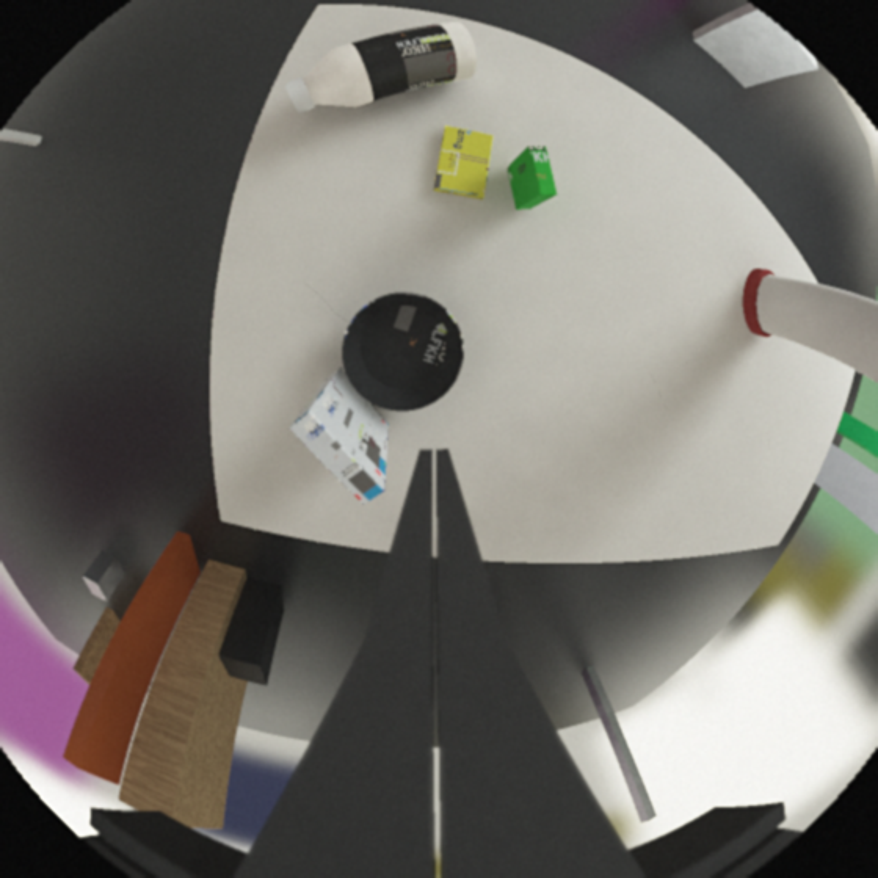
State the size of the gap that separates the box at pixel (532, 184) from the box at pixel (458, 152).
0.6 inches
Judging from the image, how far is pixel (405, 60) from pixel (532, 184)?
5.1 inches
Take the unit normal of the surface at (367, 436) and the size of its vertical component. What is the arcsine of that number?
0 deg
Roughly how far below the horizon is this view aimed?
64 deg
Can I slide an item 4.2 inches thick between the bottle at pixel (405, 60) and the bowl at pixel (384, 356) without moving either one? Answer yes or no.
yes
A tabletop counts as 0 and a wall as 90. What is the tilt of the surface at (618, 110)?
0 deg
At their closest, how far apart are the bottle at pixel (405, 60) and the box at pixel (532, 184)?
3.3 inches
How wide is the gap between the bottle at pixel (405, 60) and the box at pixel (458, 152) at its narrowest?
1.5 inches
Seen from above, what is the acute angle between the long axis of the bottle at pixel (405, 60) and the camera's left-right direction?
21 deg
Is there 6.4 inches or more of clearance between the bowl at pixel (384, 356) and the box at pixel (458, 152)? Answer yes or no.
no
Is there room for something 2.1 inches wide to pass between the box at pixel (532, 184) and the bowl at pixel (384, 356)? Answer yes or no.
yes
